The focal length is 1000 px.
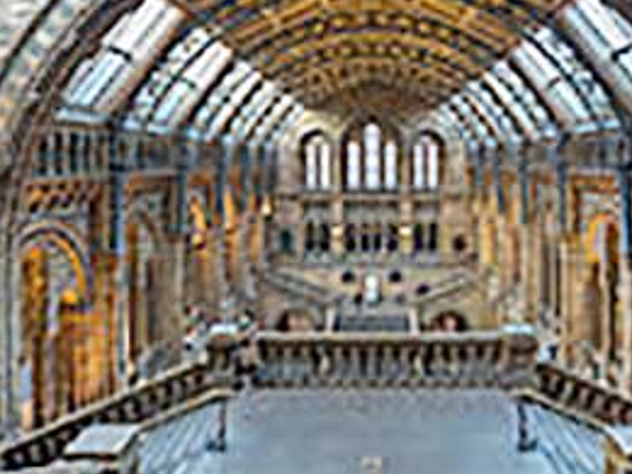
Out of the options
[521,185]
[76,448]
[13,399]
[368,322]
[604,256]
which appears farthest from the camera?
[368,322]

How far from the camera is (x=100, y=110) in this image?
67.3 feet

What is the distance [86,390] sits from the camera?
2185 cm

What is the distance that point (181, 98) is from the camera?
85.6 feet

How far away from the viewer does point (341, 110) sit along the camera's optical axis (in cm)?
4670

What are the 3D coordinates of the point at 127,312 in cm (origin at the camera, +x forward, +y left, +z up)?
(2579, 473, -187)

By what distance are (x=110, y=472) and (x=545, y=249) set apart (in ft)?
81.2

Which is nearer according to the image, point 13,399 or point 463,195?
point 13,399

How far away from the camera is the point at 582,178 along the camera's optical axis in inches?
991

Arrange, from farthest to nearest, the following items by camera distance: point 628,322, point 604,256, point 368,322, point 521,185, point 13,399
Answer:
point 368,322, point 521,185, point 604,256, point 628,322, point 13,399

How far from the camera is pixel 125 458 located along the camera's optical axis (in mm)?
9011

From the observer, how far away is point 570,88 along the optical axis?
24449 mm

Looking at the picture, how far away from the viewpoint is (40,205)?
18598 mm

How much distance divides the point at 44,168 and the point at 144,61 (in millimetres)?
3201

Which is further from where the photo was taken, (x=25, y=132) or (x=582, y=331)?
(x=582, y=331)

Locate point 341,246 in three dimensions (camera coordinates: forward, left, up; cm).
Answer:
(4669, -121, -42)

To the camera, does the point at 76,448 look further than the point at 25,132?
No

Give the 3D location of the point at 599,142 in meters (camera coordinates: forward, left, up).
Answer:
(23.02, -6.63, 2.22)

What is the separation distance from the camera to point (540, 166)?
30225 millimetres

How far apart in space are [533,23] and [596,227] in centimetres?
801

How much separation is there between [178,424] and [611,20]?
10624 mm

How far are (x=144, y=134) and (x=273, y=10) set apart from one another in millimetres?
4172

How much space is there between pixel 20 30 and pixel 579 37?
10.1 m
